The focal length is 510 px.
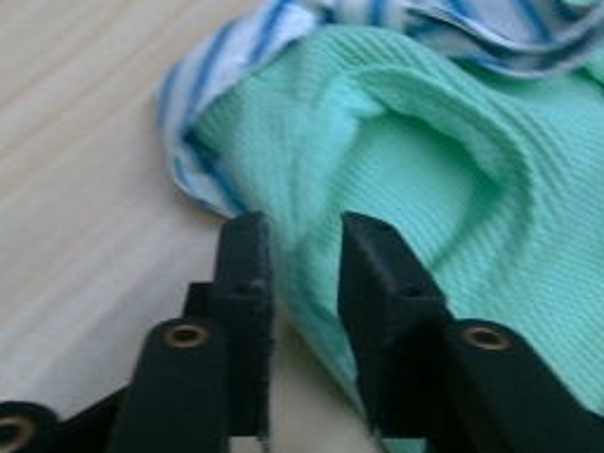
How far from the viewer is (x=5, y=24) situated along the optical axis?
0.159 m

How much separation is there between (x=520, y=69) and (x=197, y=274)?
0.330 ft

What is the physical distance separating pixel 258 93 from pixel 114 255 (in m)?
0.057

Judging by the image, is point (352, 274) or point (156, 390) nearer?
point (156, 390)

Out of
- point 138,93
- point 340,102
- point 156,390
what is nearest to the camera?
point 156,390

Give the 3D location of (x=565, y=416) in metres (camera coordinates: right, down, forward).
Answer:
(0.029, 0.021, 0.058)

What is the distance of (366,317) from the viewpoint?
84 mm

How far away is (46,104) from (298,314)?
10.3 centimetres

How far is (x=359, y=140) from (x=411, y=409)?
0.245 feet

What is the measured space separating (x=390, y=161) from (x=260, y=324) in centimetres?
7.4

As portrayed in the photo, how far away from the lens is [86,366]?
0.122 metres

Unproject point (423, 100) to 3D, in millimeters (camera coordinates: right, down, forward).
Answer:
(30, -31, 130)

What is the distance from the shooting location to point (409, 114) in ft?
0.443

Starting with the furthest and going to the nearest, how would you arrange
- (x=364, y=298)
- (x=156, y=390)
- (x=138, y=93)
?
(x=138, y=93), (x=364, y=298), (x=156, y=390)

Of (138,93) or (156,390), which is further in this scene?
(138,93)

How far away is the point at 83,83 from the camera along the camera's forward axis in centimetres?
15.4

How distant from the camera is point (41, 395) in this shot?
0.389ft

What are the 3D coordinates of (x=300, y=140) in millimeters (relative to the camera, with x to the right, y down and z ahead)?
(-1, -20, 118)

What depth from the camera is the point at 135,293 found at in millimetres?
131

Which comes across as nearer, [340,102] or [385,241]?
[385,241]

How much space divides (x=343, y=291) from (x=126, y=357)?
0.203 ft

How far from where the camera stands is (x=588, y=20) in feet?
0.432

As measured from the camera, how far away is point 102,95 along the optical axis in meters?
0.153
